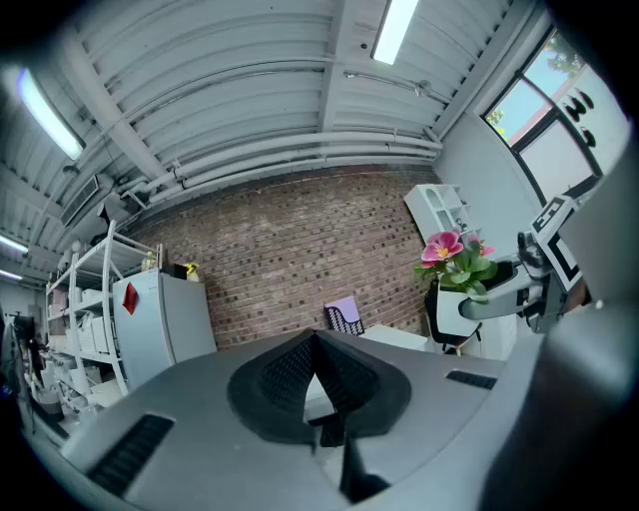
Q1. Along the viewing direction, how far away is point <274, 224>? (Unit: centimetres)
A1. 142.4

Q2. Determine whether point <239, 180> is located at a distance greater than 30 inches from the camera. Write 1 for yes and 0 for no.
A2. 1

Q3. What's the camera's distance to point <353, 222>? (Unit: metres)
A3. 1.541

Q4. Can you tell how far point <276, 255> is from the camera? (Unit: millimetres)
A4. 1340

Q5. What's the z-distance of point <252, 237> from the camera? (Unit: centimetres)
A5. 136.0

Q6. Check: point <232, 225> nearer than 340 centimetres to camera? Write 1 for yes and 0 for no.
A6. 1

